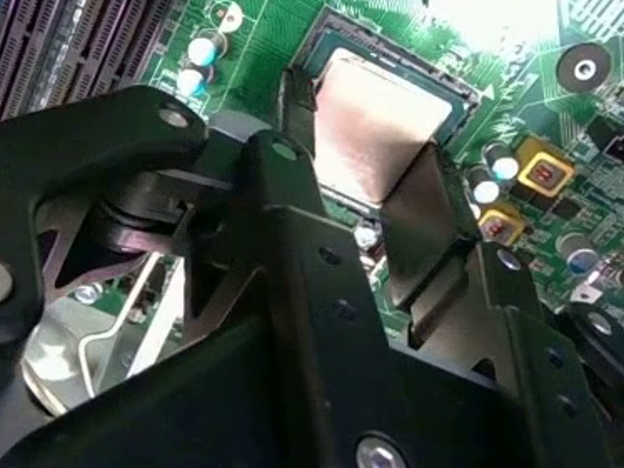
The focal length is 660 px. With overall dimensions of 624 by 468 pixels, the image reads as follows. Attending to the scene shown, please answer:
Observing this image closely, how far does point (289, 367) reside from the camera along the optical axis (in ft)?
0.242

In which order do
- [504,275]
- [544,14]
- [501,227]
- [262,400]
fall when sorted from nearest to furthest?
[262,400]
[504,275]
[544,14]
[501,227]

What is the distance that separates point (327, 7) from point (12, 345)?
103mm

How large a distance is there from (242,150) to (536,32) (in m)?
0.074

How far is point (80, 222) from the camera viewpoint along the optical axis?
9.9 cm

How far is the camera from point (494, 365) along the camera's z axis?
9.8 centimetres

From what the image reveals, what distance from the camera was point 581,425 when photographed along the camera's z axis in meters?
0.086

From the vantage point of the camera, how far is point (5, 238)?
0.236ft

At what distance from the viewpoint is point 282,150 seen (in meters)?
0.117

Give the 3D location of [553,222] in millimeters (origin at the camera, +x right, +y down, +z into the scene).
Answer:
(64, -3, 174)

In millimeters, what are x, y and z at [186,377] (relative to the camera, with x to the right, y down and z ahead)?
(-13, 15, 70)

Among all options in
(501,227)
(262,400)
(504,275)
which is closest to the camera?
(262,400)

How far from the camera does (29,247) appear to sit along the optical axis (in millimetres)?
72

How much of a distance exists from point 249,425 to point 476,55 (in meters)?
0.108

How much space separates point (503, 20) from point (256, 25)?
0.055m

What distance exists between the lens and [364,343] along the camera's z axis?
0.078 m

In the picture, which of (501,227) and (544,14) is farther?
(501,227)

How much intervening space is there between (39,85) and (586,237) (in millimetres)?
143

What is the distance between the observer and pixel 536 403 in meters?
0.086

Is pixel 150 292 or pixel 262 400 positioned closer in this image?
pixel 262 400

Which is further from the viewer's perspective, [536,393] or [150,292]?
[150,292]

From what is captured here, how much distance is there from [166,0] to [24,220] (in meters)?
0.077

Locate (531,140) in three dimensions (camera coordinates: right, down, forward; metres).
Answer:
(0.053, -0.023, 0.158)
